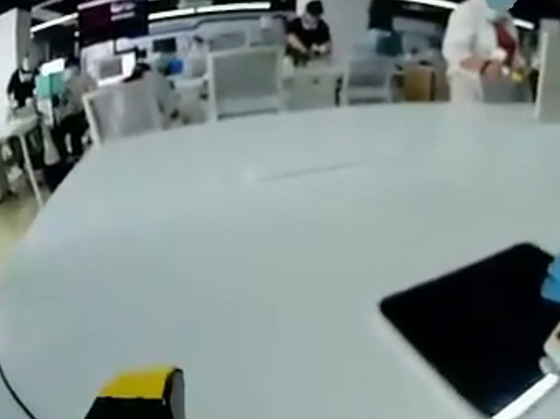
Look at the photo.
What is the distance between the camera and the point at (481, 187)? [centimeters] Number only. 53
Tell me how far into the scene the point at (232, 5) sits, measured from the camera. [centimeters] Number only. 502
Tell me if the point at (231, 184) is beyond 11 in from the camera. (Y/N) Y
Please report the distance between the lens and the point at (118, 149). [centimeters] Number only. 102
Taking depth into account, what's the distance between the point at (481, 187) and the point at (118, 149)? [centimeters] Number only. 100
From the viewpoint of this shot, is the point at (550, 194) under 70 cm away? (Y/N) Y
